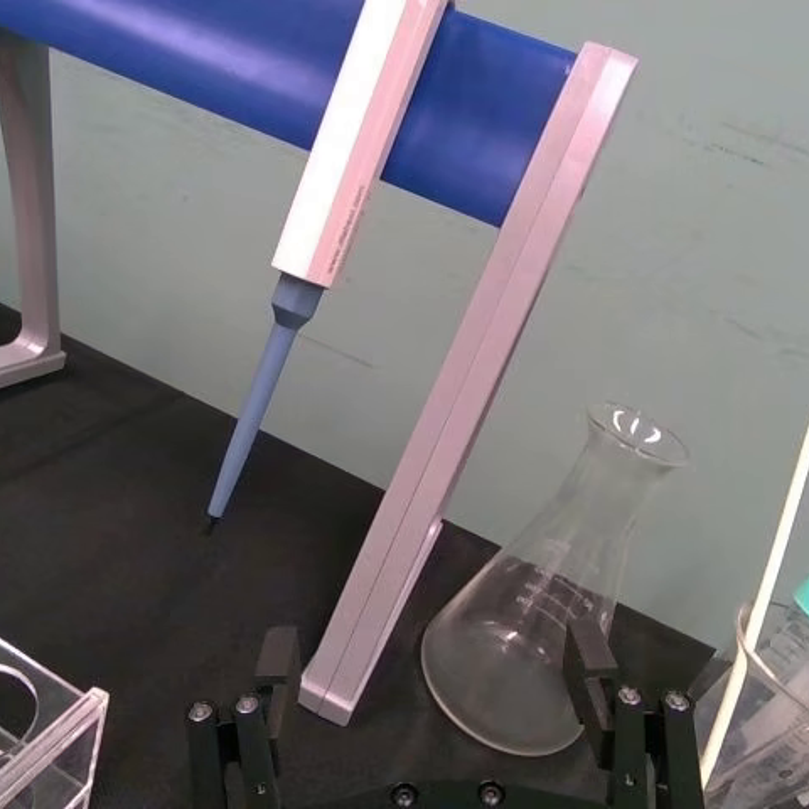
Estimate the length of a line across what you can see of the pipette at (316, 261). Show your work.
Actual size ≈ 2.4 cm
Endpoints: (278, 246), (339, 270)
Size in the image = √((339 − 278)² + (270 − 246)²) = 66 px
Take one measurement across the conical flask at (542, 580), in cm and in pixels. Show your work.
Actual size ≈ 15.5 cm
Endpoints: (480, 738), (612, 403)
Size in the image = √((612 − 480)² + (738 − 403)²) = 360 px
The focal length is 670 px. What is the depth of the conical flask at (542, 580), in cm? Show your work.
Depth = focal length × actual size ÷ size in the image = 670 × 15.5 ÷ 360 = 28.8 cm
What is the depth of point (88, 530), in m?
0.328
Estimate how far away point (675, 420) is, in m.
0.613
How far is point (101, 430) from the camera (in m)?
0.406
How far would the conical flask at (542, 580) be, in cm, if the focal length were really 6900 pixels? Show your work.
Depth = focal length × actual size ÷ size in the image = 6900 × 15.5 ÷ 360 = 297.1 cm
